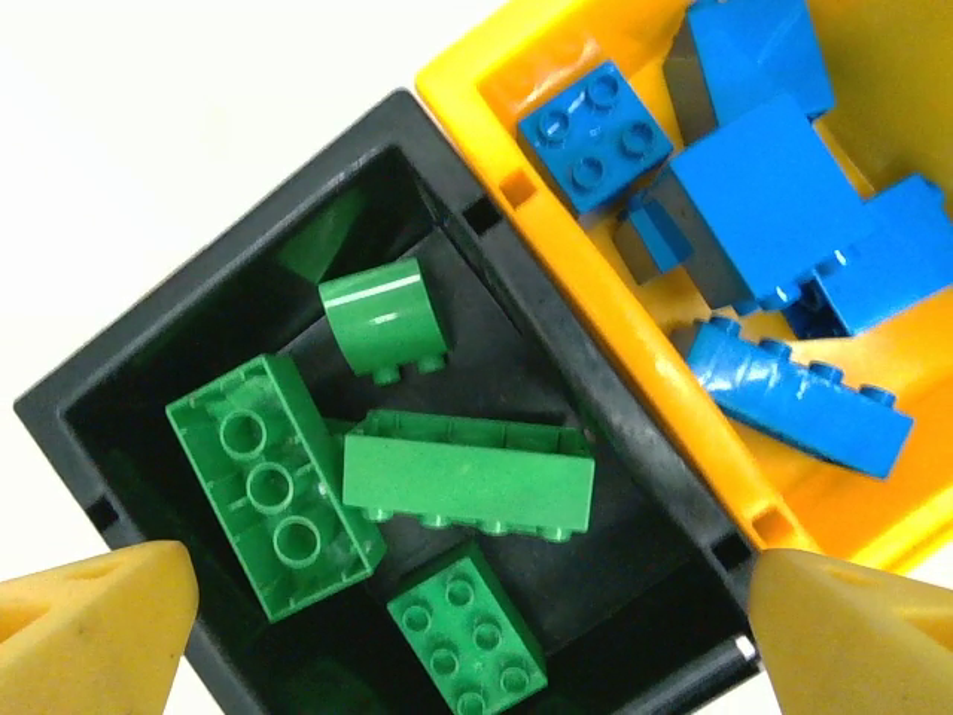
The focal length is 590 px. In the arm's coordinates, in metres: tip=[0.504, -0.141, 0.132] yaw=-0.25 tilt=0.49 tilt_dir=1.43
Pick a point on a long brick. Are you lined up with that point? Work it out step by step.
Long brick: pixel (471, 472)
Spot straight below the gripper: (484, 504)
Offset right in the picture ≈ -0.004 m
Offset up in the picture ≈ 0.007 m
Picture right, in the arm's axes = (cos(yaw), sin(yaw)) = (cos(-0.25), sin(-0.25)) = (0.969, -0.247)
Picture up, in the arm's axes = (-sin(yaw), cos(yaw)) = (0.247, 0.969)
Move = offset right × picture right + offset up × picture up = -0.004 × (0.969, -0.247) + 0.007 × (0.247, 0.969) = (-0.002, 0.008) m
Target = tip + move = (0.504, -0.141) + (-0.002, 0.008) = (0.502, -0.133) m
Length of the move = √((-0.002)² + 0.008²) = 0.008 m
Lined up (within 0.02 m)? 0.008 < 0.02, so yes
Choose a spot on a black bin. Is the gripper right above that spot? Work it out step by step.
Black bin: pixel (225, 261)
Spot straight below the gripper: (484, 504)
Offset right in the picture ≈ -0.058 m
Offset up in the picture ≈ 0.058 m
Picture right, in the arm's axes = (cos(yaw), sin(yaw)) = (cos(-0.25), sin(-0.25)) = (0.969, -0.247)
Picture up, in the arm's axes = (-sin(yaw), cos(yaw)) = (0.247, 0.969)
Move = offset right × picture right + offset up × picture up = -0.058 × (0.969, -0.247) + 0.058 × (0.247, 0.969) = (-0.042, 0.071) m
Target = tip + move = (0.504, -0.141) + (-0.042, 0.071) = (0.462, -0.070) m
Length of the move = √((-0.042)² + 0.071²) = 0.082 m
Lined up (within 0.02 m)? 0.082 ≥ 0.02, so no
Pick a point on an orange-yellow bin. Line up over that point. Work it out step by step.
Orange-yellow bin: pixel (624, 358)
Spot straight below the gripper: (484, 504)
Offset right in the picture ≈ 0.030 m
Offset up in the picture ≈ 0.037 m
Picture right, in the arm's axes = (cos(yaw), sin(yaw)) = (cos(-0.25), sin(-0.25)) = (0.969, -0.247)
Picture up, in the arm's axes = (-sin(yaw), cos(yaw)) = (0.247, 0.969)
Move = offset right × picture right + offset up × picture up = 0.030 × (0.969, -0.247) + 0.037 × (0.247, 0.969) = (0.038, 0.028) m
Target = tip + move = (0.504, -0.141) + (0.038, 0.028) = (0.542, -0.113) m
Length of the move = √(0.038² + 0.028²) = 0.047 m
Lined up to begin with (within 0.02 m)? 0.047 ≥ 0.02, so no
